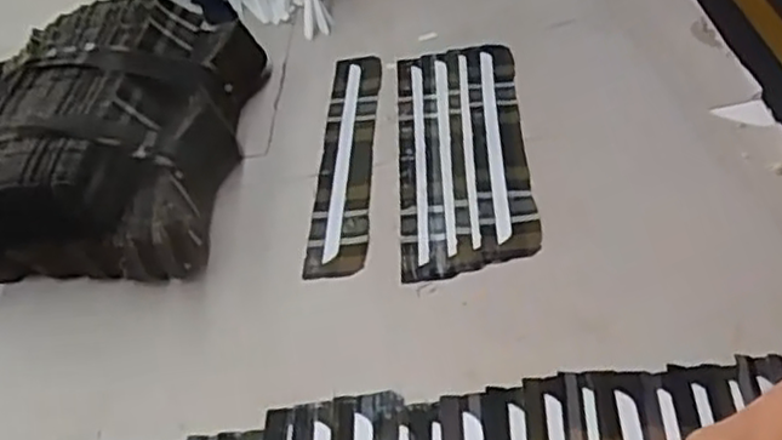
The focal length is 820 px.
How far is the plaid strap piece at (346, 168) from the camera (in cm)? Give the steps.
Opposite edges: (367, 57), (332, 278)
Actual span ≈ 17.3 cm
Span in pixels = √((367 - 332)² + (278 - 57)²) = 224 px
Depth = focal length × actual span / span in pixels = 820 × 17.3 / 224 = 63.3 cm
